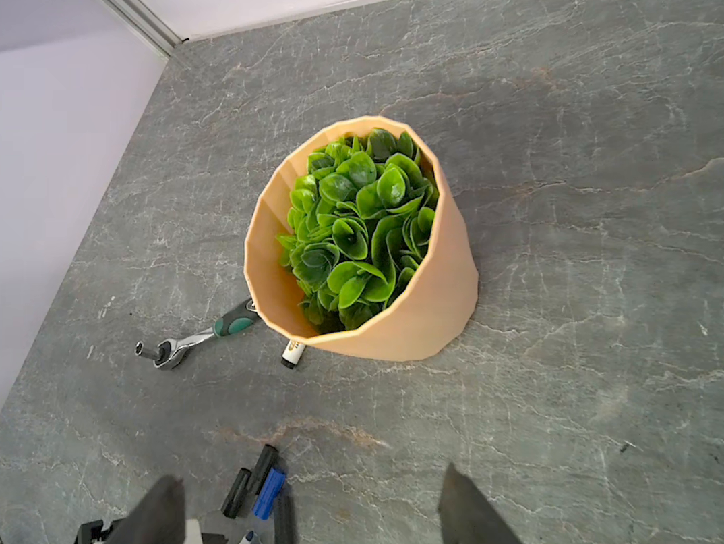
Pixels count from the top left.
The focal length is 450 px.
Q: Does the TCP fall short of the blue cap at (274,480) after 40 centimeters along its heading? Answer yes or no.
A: No.
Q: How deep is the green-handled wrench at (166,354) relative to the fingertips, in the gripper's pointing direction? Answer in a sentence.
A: The green-handled wrench at (166,354) lies ahead of the gripper tips, along the gripper axis, by 31.9 centimeters.
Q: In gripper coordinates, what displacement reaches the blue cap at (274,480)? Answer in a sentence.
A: You'd move 2.6 centimeters to the left, 22.9 centimeters down and 17.8 centimeters forward.
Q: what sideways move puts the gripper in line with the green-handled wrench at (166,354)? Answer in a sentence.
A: To line the gripper up with the green-handled wrench at (166,354), it needs to move 14.9 centimeters to the left.
